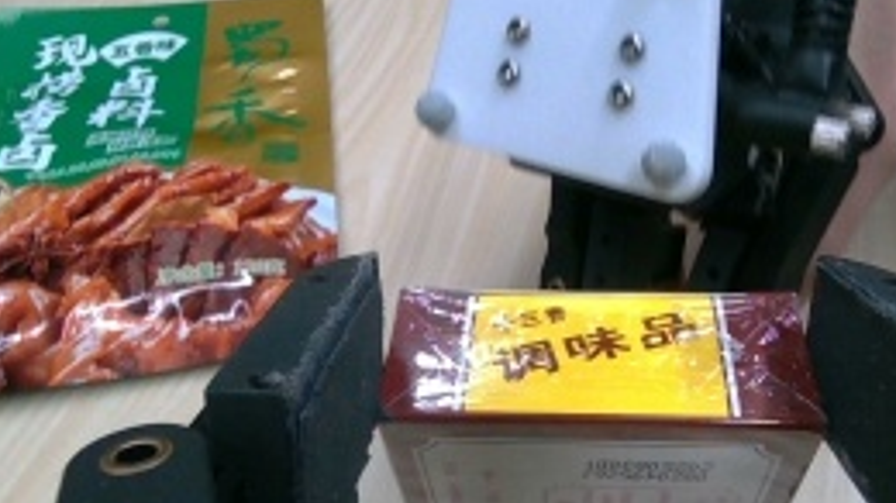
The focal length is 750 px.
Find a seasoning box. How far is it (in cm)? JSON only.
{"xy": [604, 425], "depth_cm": 8.8}
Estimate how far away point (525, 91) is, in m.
0.130
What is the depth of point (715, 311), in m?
0.099
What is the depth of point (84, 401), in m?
0.239
